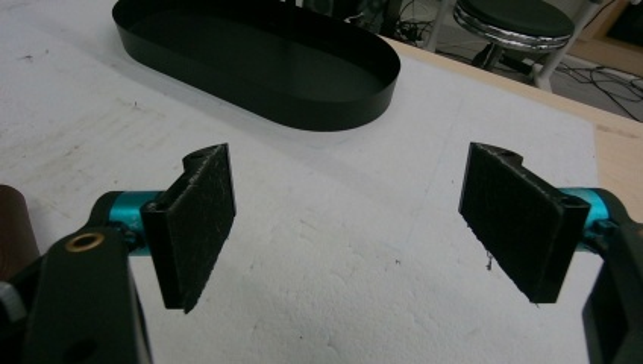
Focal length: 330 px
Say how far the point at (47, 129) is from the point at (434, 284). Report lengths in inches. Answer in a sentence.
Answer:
The direct distance between the point at (47, 129) and the point at (434, 284) works out to 11.3 in.
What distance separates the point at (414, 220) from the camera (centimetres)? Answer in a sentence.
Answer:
In camera coordinates, the point at (414, 220) has a depth of 22.0 cm.
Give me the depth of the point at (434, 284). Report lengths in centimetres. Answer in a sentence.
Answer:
The z-distance from the camera to the point at (434, 284) is 19.0 cm.
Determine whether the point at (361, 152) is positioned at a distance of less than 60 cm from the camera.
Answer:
Yes.
